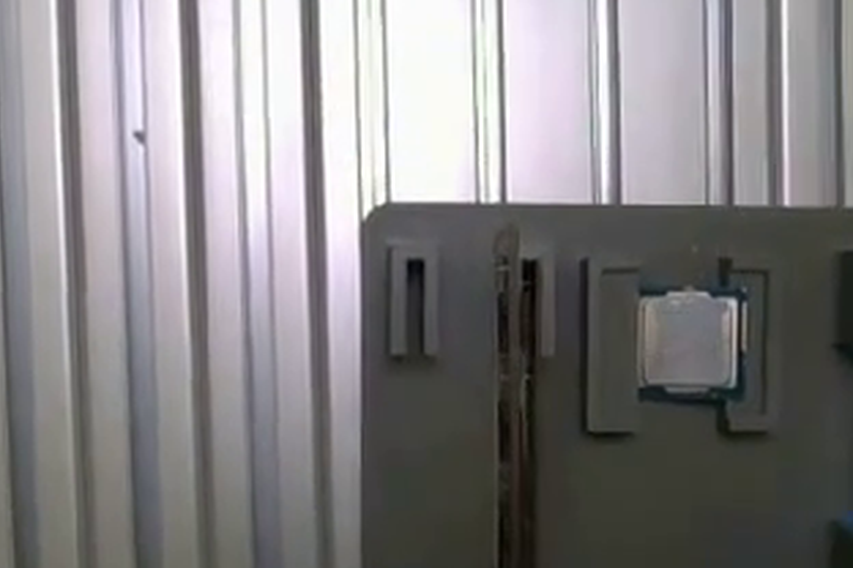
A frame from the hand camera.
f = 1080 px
Prompt: How far does the camera sit from the square silver processor at column 690, row 329? A rough figure will do. Reply in plain English.
Response: 0.35 m from the camera.

Prompt: Looking at the square silver processor at column 690, row 329, how wide is it? A rough figure will do. Reply in plain English.
Response: About 0.03 m across.

